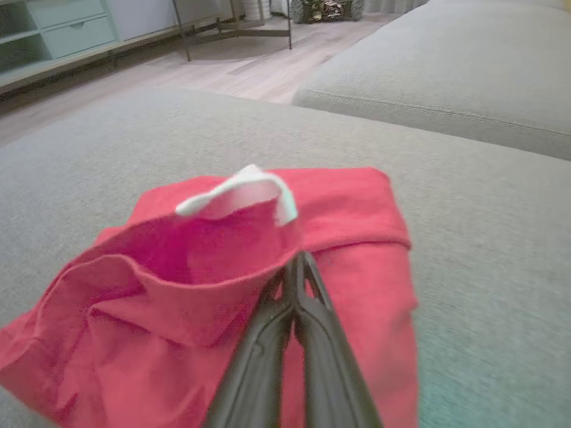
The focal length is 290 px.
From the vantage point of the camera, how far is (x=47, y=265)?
0.200 meters

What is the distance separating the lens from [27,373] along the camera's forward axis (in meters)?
0.096

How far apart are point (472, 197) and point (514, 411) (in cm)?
14.4

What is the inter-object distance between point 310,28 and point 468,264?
3.092 meters

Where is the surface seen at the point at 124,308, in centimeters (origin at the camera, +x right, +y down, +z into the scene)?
(-6.2, 3.6, 11.1)

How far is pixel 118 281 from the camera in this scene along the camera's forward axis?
0.115 metres

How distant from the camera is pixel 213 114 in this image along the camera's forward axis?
382 millimetres

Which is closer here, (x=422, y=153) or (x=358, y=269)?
(x=358, y=269)

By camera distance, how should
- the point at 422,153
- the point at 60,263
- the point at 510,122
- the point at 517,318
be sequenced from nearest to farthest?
the point at 517,318 < the point at 60,263 < the point at 422,153 < the point at 510,122

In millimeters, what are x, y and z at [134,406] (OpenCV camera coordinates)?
(-50, 64, 92)

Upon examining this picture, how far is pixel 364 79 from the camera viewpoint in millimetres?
524

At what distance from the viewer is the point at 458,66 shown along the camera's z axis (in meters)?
0.501

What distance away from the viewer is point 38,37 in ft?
5.402

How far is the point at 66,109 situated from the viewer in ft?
5.266

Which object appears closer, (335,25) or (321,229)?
(321,229)

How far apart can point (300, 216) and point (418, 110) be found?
0.422m

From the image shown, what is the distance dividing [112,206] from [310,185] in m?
0.181

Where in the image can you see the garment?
(195, 298)
